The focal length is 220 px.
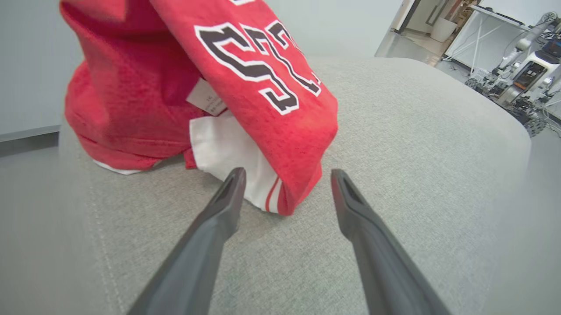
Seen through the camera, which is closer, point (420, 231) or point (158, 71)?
point (158, 71)

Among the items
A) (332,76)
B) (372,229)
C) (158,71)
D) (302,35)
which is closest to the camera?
(372,229)

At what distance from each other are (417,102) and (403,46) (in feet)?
10.562

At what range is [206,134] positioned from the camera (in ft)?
0.532

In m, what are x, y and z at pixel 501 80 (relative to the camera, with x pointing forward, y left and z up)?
(1.487, -1.613, 0.558)

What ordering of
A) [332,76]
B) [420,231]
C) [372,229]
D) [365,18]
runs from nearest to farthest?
[372,229], [420,231], [332,76], [365,18]

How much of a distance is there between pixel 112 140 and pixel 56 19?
0.463 metres

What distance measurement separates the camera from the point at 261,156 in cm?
17.0

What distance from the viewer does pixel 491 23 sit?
231.0 cm

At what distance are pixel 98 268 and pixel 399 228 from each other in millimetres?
254

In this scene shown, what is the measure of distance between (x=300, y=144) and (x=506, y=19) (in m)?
3.456

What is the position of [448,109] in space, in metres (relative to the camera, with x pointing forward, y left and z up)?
(0.451, -0.361, 0.102)

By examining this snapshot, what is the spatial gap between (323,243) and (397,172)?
0.145m

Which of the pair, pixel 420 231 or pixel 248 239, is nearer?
pixel 248 239

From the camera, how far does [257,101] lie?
0.414ft

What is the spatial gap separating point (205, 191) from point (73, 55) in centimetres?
53.8

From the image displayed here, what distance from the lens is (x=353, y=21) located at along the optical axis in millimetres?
825

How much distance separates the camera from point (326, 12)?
735 millimetres

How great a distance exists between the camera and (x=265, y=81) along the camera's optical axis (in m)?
0.131

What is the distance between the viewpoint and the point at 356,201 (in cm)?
8.6

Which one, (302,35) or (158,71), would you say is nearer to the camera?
(158,71)

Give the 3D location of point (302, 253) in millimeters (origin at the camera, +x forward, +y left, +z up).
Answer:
(169, -17, -76)

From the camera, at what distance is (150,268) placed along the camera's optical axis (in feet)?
0.500
